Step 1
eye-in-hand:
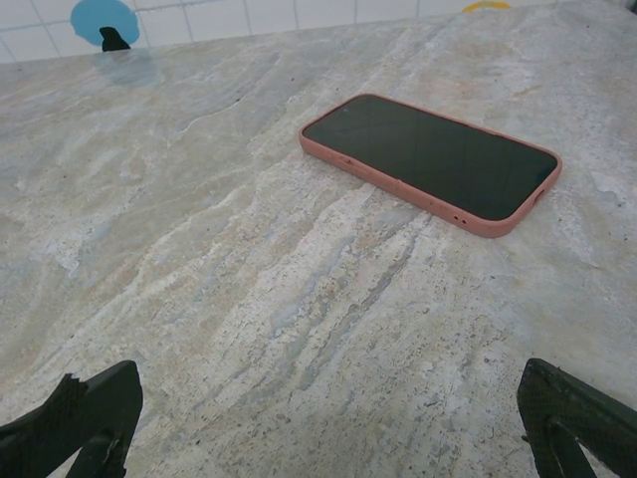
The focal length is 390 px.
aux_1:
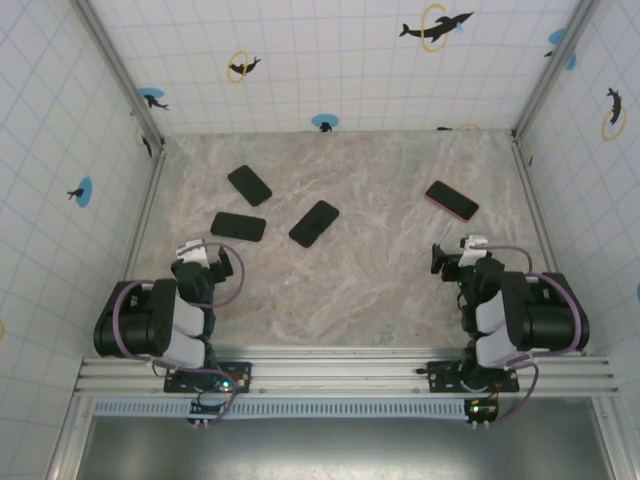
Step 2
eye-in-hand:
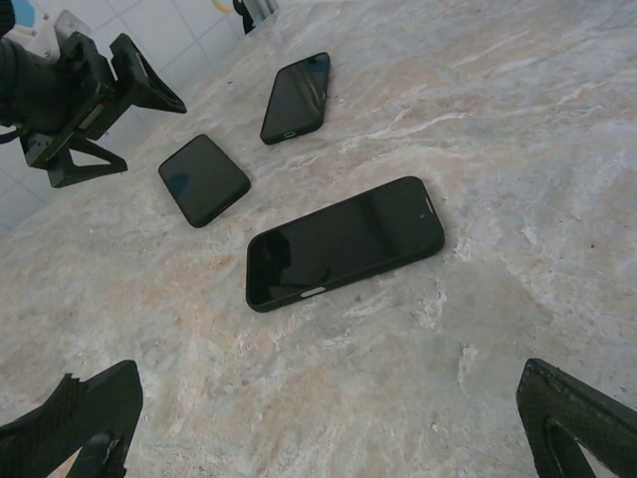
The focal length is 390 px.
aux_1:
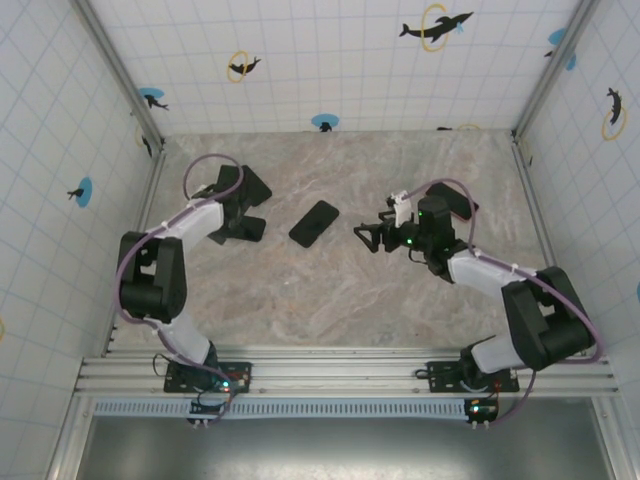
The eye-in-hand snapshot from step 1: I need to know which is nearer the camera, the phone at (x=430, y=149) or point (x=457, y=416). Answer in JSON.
{"value": "point (x=457, y=416)"}

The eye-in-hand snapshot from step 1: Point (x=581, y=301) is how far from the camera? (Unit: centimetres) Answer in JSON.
{"value_cm": 15.8}

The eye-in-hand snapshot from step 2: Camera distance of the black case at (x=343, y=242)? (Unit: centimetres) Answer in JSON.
{"value_cm": 28.6}

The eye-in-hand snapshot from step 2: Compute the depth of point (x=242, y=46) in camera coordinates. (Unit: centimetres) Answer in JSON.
{"value_cm": 65.8}

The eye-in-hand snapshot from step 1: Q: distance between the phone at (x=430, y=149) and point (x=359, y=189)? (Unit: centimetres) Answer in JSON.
{"value_cm": 4.8}

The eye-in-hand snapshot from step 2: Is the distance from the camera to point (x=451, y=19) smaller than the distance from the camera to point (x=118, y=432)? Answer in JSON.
{"value": false}

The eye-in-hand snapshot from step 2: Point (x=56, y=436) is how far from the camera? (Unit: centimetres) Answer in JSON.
{"value_cm": 6.7}

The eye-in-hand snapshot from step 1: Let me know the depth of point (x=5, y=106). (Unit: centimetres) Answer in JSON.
{"value_cm": 40.5}

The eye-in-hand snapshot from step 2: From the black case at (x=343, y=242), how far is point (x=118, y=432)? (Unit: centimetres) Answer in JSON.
{"value_cm": 21.3}

